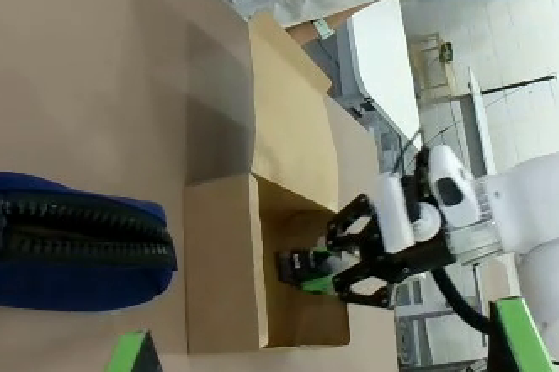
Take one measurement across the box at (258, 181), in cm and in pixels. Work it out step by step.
True span: about 39.6 cm
Opposite edges: (249, 23), (269, 347)
Apparent span = sqrt((269 - 249)^2 + (347 - 23)^2) = 325 px
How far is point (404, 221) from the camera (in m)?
0.58
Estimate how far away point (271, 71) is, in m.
0.71
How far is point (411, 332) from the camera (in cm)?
373.5
